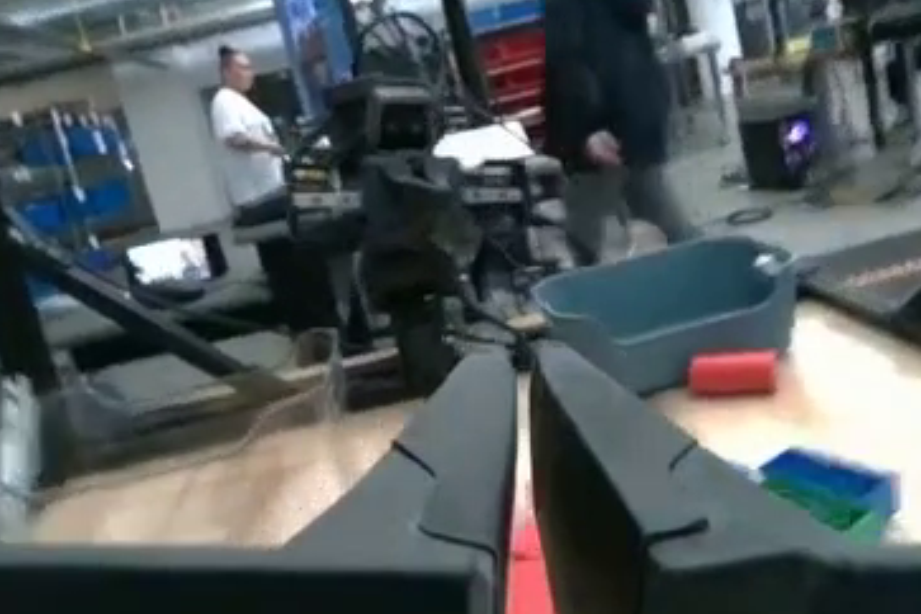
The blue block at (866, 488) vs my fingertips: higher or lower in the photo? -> lower
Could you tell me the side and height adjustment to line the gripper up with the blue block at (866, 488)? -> 214 millimeters to the right, then 215 millimeters down
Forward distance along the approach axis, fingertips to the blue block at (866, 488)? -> about 259 millimeters
